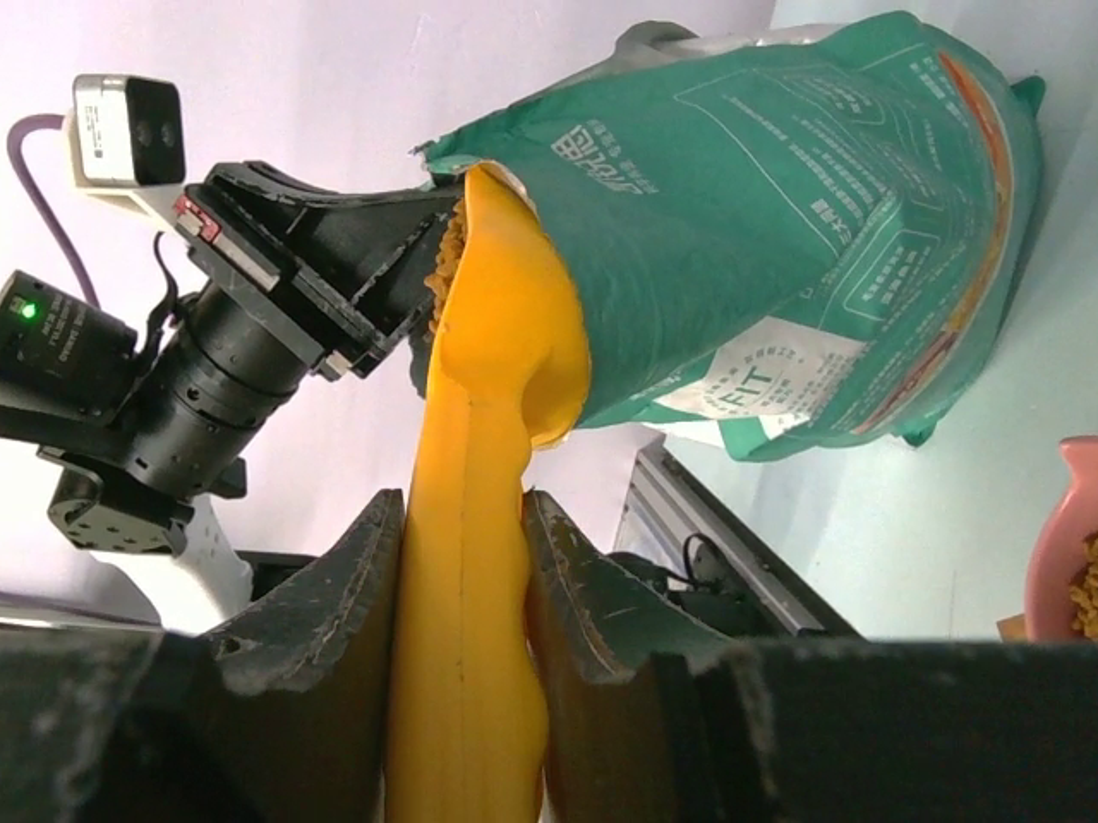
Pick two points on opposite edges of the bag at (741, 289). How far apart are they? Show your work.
Physical size ~ 15.6 cm
Endpoints: (730, 50), (749, 459)
Size in the image = sqrt((749 - 730)**2 + (459 - 50)**2) = 409 px
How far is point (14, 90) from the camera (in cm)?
66.4
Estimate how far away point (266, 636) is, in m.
0.074
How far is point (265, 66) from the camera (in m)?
0.705
